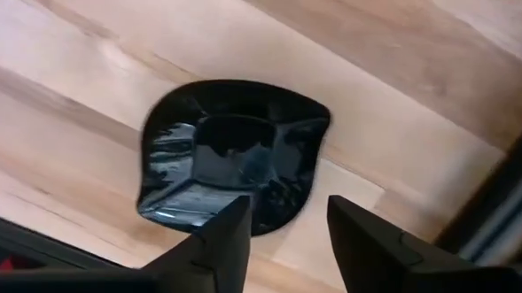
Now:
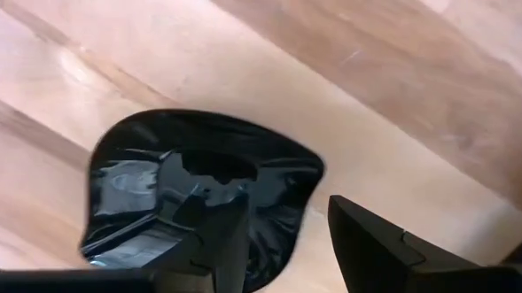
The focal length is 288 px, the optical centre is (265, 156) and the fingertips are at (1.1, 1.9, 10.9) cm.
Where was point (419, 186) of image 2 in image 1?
[408, 132]
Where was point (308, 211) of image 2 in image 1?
[322, 161]
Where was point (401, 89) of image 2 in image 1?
[383, 51]
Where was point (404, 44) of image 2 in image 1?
[384, 13]
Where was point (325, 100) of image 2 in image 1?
[325, 65]
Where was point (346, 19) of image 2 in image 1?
out of view
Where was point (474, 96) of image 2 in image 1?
[443, 52]
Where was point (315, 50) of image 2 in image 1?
[315, 25]
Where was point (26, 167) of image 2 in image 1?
[79, 148]
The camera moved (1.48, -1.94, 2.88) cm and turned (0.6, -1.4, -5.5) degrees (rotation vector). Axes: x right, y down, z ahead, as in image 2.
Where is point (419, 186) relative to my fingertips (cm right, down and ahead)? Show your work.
Same point in image 1: (408, 132)
Lens distortion: small
Without the rotation = (408, 132) rotated by (-0.6, 1.4, 5.5) degrees = (418, 149)
Disparity in y = 149 − 186 = -37 px
Pixels from centre = 149 − 156 = -7 px
Depth = (focal length × move down − pixels from centre × move ahead) / disparity = (288 × (-1.94) − (-7) × 2.88) / (-37) = (-558.72 − (-20.16)) / (-37) = -538.56 / (-37) = 14.6 cm
Right of the camera = (x − centre x) × depth / focal length = (419 − 265) × 14.6 / 288 = 7.8 cm
Down from the camera = (y − centre y) × depth / focal length = (186 − 156) × 14.6 / 288 = 1.5 cm
From the fingertips = (right, down, depth) − fingertips = (7.8, 1.5, 14.6) − (1.1, 1.9, 10.9) = (6.7, -0.4, 3.7) cm
Between the fingers? no
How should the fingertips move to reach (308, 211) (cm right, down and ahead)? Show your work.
Same point in image 1: (322, 161)
Lens distortion: small
Without the rotation = (322, 161) rotated by (-0.6, 1.4, 5.5) degrees = (328, 170)
Disparity in y = 170 − 211 = -41 px
Pixels from centre = 170 − 156 = 14 px
Depth = (focal length × move down − pixels from centre × move ahead) / disparity = (288 × (-1.94) − 14 × 2.88) / (-41) = (-558.72 − 40.32) / (-41) = -599.04 / (-41) = 14.6 cm
Right of the camera = (x − centre x) × depth / focal length = (308 − 265) × 14.6 / 288 = 2.2 cm
Down from the camera = (y − centre y) × depth / focal length = (211 − 156) × 14.6 / 288 = 2.8 cm
From the fingertips = (right, down, depth) − fingertips = (2.2, 2.8, 14.6) − (1.1, 1.9, 10.9) = (1.1, 0.9, 3.7) cm
Between the fingers? no
